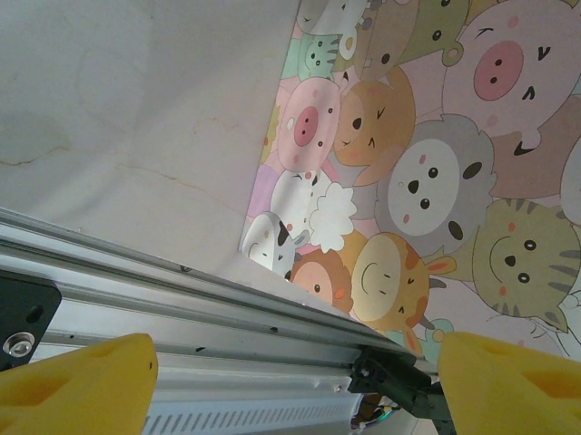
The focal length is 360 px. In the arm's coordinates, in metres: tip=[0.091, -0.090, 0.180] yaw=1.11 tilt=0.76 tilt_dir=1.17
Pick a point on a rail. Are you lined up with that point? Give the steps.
Rail: pixel (182, 299)
Going straight down, the gripper lands at: (96, 196)
Error right in the picture ≈ 0.041 m
Error up in the picture ≈ -0.097 m
Picture right, in the arm's axes = (cos(yaw), sin(yaw)) = (cos(1.11), sin(1.11)) = (0.445, 0.896)
Picture up, in the arm's axes = (-sin(yaw), cos(yaw)) = (-0.896, 0.445)
Move = error right · picture right + error up · picture up = 0.041 · (0.445, 0.896) + (-0.097) · (-0.896, 0.445) = (0.105, -0.006) m
Goal = tip + move = (0.091, -0.090) + (0.105, -0.006) = (0.196, -0.096) m
Length of the move = √(0.105² + (-0.006)²) = 0.105 m
Lined up (within 0.02 m)? 0.105 ≥ 0.02, so no
